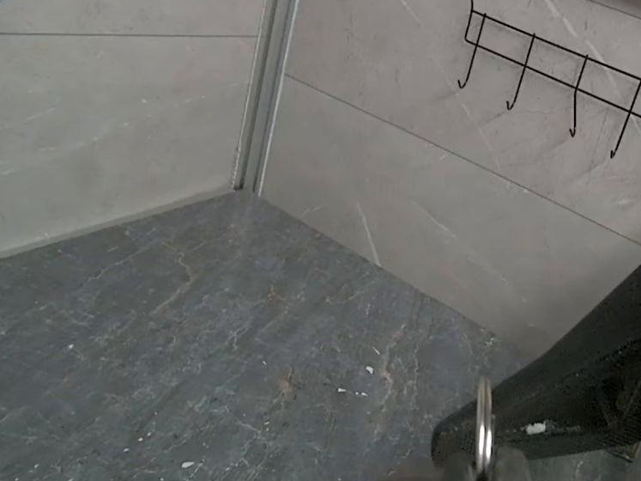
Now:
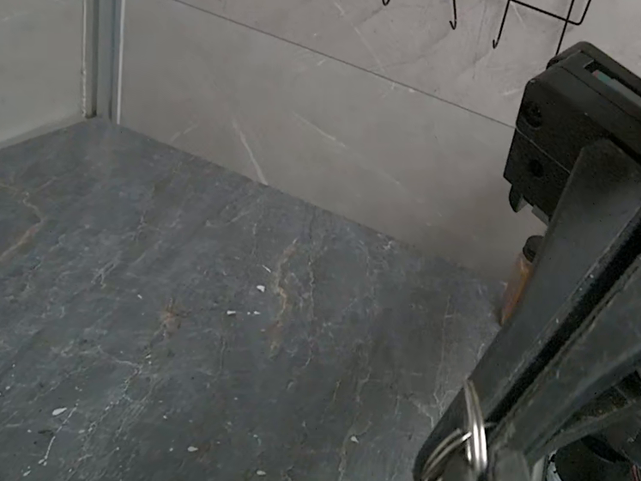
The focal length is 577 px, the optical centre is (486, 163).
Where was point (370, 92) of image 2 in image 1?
[486, 189]
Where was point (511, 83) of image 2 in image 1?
[626, 193]
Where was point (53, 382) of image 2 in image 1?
[185, 435]
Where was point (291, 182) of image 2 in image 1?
[402, 267]
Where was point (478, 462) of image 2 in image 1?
on the gripper
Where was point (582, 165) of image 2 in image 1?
moved
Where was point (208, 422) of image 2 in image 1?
out of view
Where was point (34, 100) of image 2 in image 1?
[197, 170]
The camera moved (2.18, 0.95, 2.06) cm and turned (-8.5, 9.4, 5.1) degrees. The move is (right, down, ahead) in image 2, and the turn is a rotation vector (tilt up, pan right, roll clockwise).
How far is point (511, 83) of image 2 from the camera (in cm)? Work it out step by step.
Match in image 1: (626, 193)
Lens distortion: small
With the camera's turn undone = (626, 193) rotated by (8.5, -9.4, -5.1) degrees = (527, 99)
Parallax in x = 527 − 511 = 16 px
Pixels from centre = 527 − 486 = 41 px
Depth = (focal length × move right − pixels from centre × move ahead) / parallax = (577 × 2.18 − 41 × 2.06) / 16 = (1257.86 − 84.46) / 16 = 1173.4 / 16 = 73.3 cm
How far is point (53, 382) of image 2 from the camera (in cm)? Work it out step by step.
Match in image 1: (185, 435)
Lens distortion: small, but non-square pixels can throw off triangulation
Estimated depth ≈ 46.5 cm
